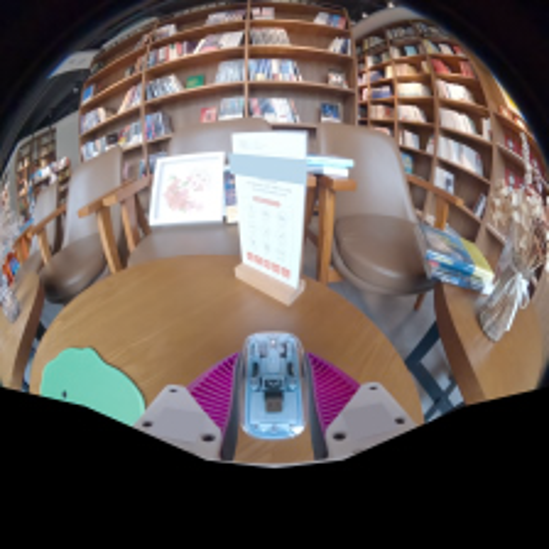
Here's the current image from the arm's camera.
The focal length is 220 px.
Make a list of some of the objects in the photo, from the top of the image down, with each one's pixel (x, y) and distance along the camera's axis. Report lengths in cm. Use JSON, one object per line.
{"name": "book", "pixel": [329, 111], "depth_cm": 138.3}
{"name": "book", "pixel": [209, 113], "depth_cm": 143.2}
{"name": "book", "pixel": [312, 160], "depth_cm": 52.8}
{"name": "book", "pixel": [408, 162], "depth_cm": 210.1}
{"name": "white sign with wooden base", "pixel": [268, 167], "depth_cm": 22.3}
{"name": "white framed picture", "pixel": [185, 187], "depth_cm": 73.3}
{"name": "brown leather chair", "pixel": [209, 238], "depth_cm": 65.9}
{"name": "brown leather chair", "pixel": [376, 248], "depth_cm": 61.9}

